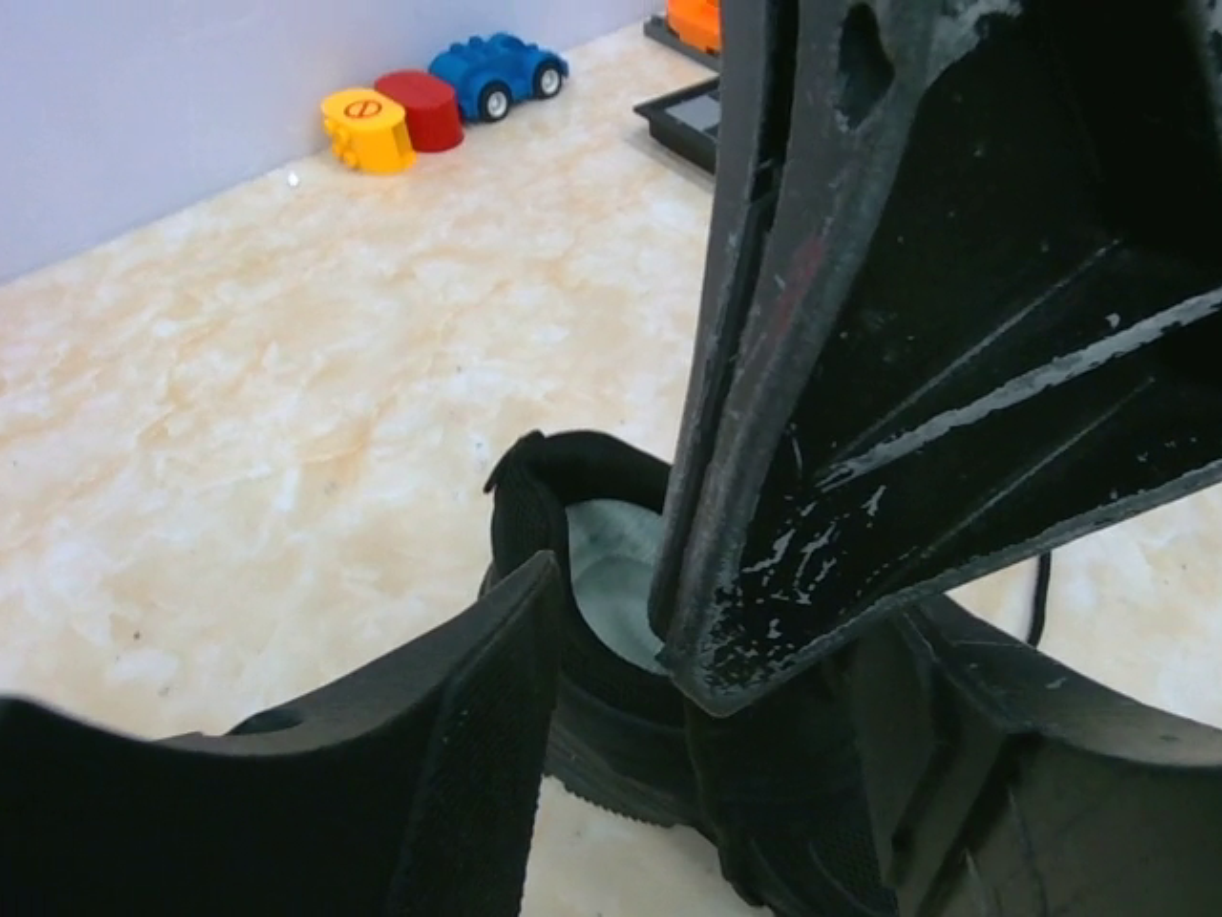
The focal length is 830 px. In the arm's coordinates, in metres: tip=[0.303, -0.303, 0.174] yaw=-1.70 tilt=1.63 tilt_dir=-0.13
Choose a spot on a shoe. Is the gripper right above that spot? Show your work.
Shoe: pixel (751, 774)
Spot straight below the gripper: (712, 566)
Error right in the picture: about 0.009 m
Error up in the picture: about -0.008 m
Picture right, in the arm's axes = (cos(yaw), sin(yaw)) = (cos(-1.70), sin(-1.70)) = (-0.129, -0.992)
Picture up, in the arm's axes = (-sin(yaw), cos(yaw)) = (0.992, -0.129)
Move = error right * picture right + error up * picture up = 0.009 * (-0.129, -0.992) + (-0.008) * (0.992, -0.129) = (-0.009, -0.008) m
New position = tip + move = (0.303, -0.303) + (-0.009, -0.008) = (0.294, -0.311) m
Distance to move = sqrt((-0.009)^2 + (-0.008)^2) = 0.012 m
Lined up (within 0.02 m)? 0.012 < 0.02, so yes
